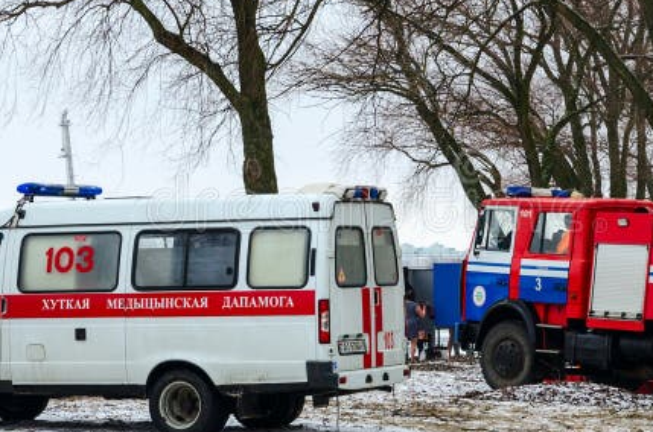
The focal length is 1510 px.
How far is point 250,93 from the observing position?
24633mm

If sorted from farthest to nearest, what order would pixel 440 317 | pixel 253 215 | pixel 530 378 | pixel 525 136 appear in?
pixel 525 136 > pixel 440 317 > pixel 530 378 > pixel 253 215

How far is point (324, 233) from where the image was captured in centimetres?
1415

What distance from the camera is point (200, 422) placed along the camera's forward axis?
47.0ft

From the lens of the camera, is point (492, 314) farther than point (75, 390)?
Yes

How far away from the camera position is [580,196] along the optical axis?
22.3 meters

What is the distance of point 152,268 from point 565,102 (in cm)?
2744

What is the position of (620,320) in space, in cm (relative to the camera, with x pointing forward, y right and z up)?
(2061, 404, -143)

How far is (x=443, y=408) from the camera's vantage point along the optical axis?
56.4 feet

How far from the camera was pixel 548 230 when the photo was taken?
2171 cm

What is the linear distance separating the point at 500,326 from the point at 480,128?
19.3 meters

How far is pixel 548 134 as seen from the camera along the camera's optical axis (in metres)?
37.0

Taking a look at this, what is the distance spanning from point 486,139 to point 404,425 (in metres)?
28.0

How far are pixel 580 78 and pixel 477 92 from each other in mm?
4124

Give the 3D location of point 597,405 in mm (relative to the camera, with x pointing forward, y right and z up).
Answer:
(18085, 3261, -2282)

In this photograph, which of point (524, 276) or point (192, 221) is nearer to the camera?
point (192, 221)

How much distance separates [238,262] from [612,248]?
26.1 feet

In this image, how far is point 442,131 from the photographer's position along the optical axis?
3636 centimetres

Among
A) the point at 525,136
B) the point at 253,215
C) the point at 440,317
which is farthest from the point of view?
the point at 525,136

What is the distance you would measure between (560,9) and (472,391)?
6.61 metres

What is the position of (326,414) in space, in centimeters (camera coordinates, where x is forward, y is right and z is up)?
(1708, 0, -224)

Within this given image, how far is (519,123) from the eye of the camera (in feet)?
121

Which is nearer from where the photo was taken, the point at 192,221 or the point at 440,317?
the point at 192,221
